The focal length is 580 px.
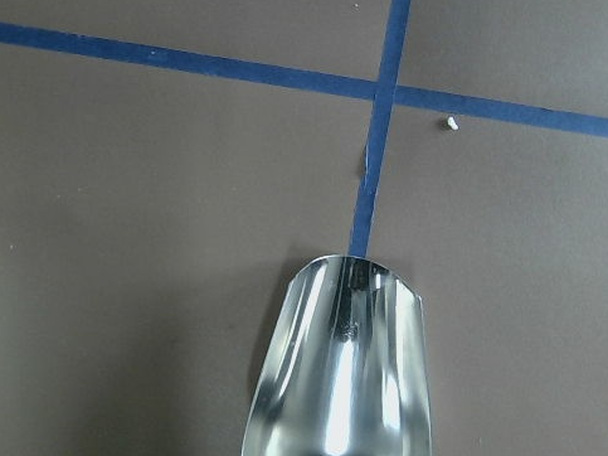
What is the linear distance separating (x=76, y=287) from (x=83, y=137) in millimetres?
80

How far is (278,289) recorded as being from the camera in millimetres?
319

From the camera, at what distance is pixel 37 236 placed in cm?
30.5

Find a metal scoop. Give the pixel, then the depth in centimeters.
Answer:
[340,412], 30.2 centimeters

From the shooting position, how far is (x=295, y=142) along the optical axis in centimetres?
30.9

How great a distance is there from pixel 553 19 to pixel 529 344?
0.579 ft

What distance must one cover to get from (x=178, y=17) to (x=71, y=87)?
66 mm

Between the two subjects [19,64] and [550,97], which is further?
[550,97]

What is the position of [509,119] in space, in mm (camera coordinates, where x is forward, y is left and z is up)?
(316, -109, 58)

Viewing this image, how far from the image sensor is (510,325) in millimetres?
331

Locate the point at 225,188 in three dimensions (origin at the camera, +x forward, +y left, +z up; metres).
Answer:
(0.309, 0.042, 0.021)

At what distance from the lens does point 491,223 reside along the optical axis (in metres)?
0.32

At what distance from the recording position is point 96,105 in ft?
0.98

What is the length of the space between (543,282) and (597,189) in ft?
0.19

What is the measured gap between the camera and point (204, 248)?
313 mm

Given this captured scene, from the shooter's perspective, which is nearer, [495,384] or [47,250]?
[47,250]

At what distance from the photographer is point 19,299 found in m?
0.31
